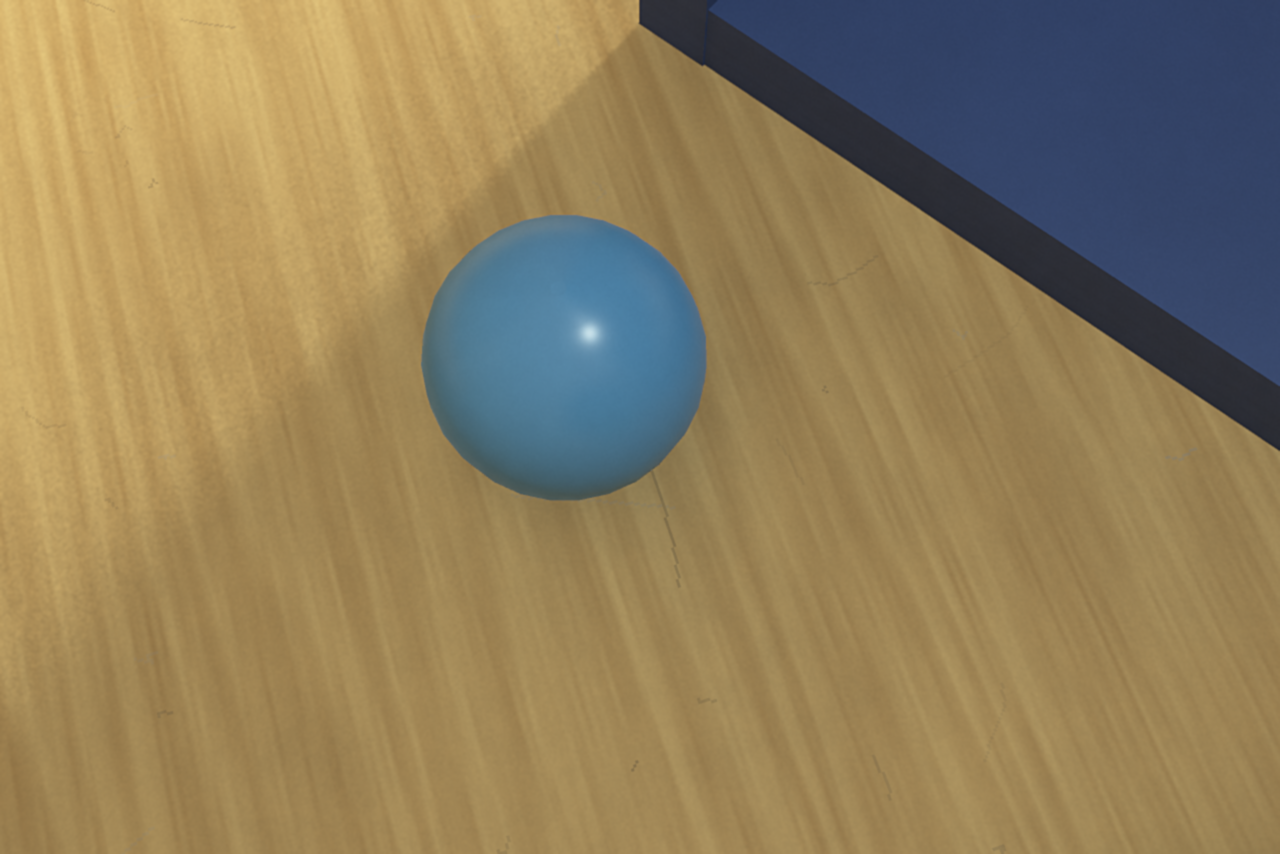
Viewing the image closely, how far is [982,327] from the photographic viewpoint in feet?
0.82

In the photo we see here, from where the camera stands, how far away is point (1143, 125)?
248mm

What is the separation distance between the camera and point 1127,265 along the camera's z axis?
0.776 ft

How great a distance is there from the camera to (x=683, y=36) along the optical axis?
0.27 metres

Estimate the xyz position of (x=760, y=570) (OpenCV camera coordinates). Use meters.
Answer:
(0.019, 0.023, 0.231)

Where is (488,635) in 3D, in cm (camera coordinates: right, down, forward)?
(-2.3, 3.2, 22.7)

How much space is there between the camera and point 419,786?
0.714 feet

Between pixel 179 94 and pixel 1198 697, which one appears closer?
pixel 1198 697

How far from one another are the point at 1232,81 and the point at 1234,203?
0.081 ft

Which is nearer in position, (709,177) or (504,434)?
(504,434)

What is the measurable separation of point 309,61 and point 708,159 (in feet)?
0.25

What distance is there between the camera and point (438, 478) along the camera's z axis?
23.7 centimetres

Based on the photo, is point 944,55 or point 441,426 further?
point 944,55

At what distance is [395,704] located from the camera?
0.22 m

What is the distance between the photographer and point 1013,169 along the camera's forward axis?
0.24 metres

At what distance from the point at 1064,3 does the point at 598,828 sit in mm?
161

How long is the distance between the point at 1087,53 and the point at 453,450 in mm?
128

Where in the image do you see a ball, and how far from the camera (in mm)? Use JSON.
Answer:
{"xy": [564, 357], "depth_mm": 201}
